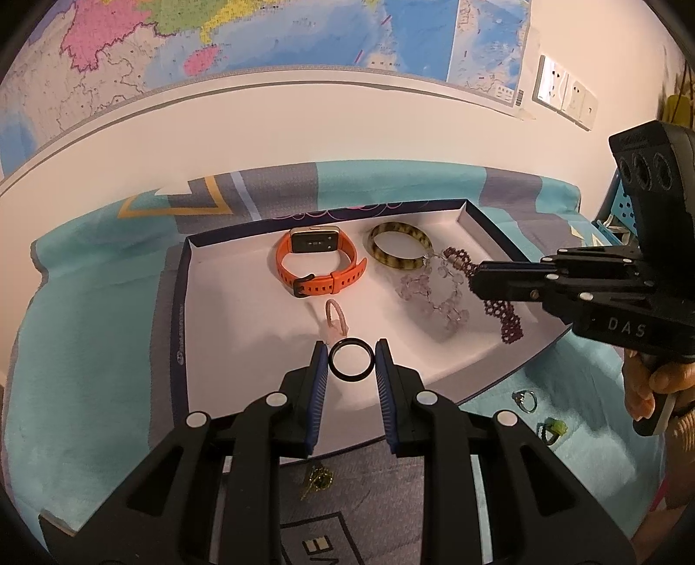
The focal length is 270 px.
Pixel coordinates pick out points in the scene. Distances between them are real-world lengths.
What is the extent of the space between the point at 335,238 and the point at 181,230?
0.608 feet

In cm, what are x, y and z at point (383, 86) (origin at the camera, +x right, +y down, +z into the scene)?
(3.8, -21.6, 23.8)

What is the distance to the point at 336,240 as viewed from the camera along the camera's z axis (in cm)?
22.9

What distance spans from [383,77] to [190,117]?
0.685ft

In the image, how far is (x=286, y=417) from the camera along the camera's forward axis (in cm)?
7.2

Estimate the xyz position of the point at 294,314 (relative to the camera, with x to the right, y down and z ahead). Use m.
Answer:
(-0.040, 0.024, 0.189)

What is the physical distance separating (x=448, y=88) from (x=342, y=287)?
280 millimetres

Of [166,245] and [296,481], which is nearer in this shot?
[296,481]

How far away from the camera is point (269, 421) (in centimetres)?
6.7

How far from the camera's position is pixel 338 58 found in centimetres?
20.3

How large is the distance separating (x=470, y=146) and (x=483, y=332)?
10.80 inches

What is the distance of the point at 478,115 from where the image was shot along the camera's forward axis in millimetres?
288

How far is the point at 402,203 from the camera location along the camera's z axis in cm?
25.6

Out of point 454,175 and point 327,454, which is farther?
point 454,175

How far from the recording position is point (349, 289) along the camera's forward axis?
0.692 feet

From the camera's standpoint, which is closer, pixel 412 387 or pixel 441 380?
pixel 412 387

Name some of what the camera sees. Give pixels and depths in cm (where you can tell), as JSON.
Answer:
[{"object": "little pink ring", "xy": [335, 322]}, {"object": "clear bead bracelet", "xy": [430, 296]}, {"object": "orange smartwatch", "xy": [319, 265], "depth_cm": 22.5}, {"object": "black ring", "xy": [351, 366]}, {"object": "teal cloth", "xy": [87, 348]}, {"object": "silver ring", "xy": [524, 400]}]

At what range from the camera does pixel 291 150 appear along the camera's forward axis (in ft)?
0.870
